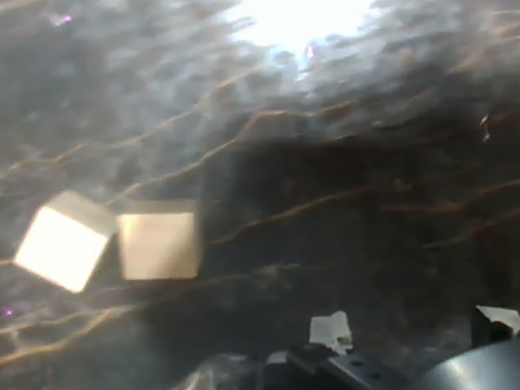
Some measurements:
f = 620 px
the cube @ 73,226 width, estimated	0.03 meters
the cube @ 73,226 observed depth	0.26 meters
